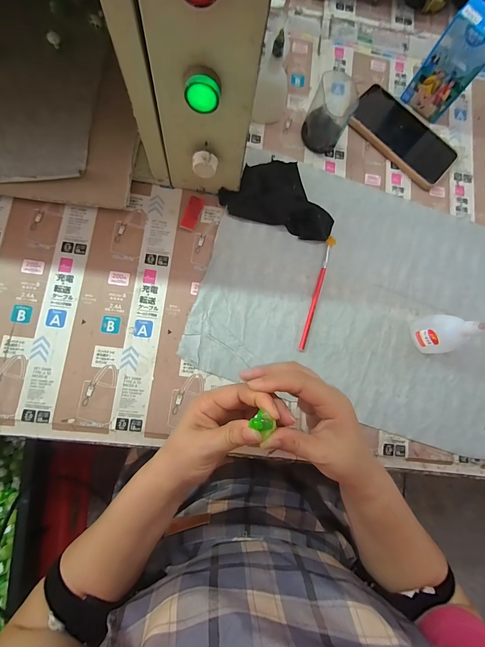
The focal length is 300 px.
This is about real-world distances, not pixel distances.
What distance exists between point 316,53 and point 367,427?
0.526 m

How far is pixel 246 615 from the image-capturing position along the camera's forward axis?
19.6 centimetres

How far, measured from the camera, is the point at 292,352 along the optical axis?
35.4 cm

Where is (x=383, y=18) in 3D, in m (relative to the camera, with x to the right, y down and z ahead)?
(0.217, -0.470, 0.457)

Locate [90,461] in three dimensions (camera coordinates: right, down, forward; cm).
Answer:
(-29.6, 26.9, 57.8)

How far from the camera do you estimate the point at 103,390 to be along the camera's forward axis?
0.325 m

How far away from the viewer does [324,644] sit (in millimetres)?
188

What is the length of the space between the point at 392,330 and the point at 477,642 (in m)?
0.284

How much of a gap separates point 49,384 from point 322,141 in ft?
1.450

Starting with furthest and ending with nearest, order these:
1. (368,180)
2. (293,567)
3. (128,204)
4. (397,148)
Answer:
(397,148) > (368,180) > (128,204) > (293,567)

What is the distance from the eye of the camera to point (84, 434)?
31.9 cm

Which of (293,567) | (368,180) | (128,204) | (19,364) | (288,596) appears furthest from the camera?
(368,180)

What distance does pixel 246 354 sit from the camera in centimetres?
34.8

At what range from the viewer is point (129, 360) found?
13.15 inches

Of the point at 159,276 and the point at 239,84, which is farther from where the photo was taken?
the point at 159,276

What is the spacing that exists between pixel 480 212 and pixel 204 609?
55.2cm

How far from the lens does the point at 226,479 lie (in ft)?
1.353

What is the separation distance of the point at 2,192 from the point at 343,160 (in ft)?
1.409

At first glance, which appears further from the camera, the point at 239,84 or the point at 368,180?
the point at 368,180

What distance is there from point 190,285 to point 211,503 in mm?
279

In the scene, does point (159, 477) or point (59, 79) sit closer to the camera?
point (159, 477)

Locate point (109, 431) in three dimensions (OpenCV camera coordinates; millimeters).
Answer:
(-144, 117, 320)

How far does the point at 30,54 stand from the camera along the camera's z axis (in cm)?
36.6
